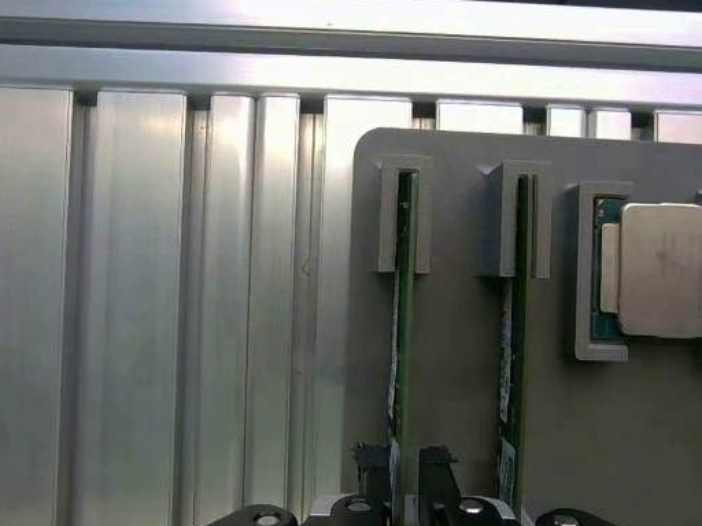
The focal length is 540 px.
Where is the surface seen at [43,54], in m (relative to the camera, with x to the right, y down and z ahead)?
(-0.110, -0.075, 0.197)

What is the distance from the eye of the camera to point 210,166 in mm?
197

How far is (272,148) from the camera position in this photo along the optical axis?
19.6 centimetres

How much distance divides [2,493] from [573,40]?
261 millimetres

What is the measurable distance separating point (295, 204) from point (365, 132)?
0.036 m

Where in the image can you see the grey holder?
[461, 381]

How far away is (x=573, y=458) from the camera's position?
17.7 cm

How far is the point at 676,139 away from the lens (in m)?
0.190

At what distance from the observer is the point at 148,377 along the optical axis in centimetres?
19.5

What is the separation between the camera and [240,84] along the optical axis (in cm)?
19.5

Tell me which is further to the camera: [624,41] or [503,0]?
[503,0]

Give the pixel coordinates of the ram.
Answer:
(402,325)

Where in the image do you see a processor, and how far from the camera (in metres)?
(667, 271), 0.166 metres

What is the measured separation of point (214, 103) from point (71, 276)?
0.080 metres

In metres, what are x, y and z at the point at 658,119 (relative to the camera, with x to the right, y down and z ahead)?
(0.113, -0.052, 0.191)

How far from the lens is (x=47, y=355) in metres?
0.196

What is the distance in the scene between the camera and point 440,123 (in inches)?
7.58

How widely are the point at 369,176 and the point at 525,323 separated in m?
0.070

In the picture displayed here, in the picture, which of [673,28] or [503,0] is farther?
[503,0]

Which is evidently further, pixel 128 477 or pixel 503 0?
pixel 503 0
